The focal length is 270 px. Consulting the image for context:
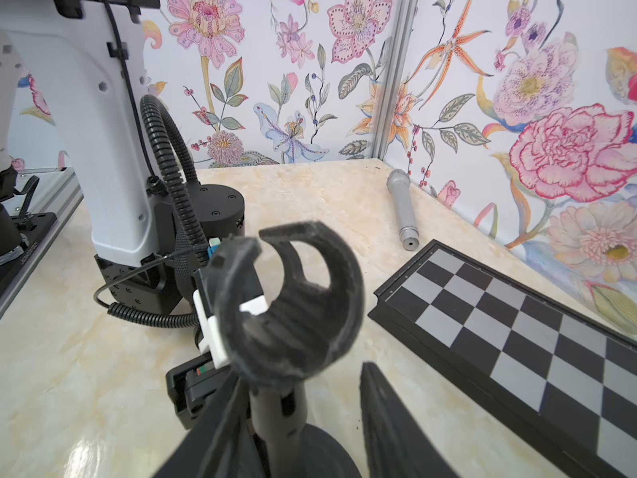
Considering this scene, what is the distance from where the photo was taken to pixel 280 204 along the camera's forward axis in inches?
20.67

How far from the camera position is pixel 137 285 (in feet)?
0.746

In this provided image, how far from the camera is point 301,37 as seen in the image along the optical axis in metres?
0.598

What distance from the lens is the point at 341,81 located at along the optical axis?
0.679 m

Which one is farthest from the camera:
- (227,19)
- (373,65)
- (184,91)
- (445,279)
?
(373,65)

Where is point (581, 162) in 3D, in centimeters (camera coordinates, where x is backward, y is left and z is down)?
(-39.5, -36.9, -10.1)

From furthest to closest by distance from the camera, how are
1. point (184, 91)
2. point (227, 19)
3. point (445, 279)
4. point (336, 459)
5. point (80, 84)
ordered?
point (184, 91) > point (227, 19) > point (445, 279) > point (336, 459) > point (80, 84)

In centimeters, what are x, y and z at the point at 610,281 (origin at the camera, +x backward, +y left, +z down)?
(-39.1, -39.7, 5.4)

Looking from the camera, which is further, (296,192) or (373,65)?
(373,65)

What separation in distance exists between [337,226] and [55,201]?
0.512 meters

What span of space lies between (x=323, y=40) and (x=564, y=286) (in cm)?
64.8

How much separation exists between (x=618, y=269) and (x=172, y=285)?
551mm

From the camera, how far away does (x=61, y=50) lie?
0.471 feet

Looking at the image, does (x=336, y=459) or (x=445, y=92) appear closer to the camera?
(x=336, y=459)

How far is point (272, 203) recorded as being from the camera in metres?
0.530

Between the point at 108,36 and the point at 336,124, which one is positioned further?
the point at 336,124

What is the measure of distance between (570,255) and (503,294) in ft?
0.620

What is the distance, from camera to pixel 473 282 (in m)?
0.344

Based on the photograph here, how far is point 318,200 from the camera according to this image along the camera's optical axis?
0.552 meters

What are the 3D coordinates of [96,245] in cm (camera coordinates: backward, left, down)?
(-20.6, 18.0, 0.5)

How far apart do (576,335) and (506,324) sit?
67 mm

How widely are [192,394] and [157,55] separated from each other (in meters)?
0.627

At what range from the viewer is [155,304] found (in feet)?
0.774
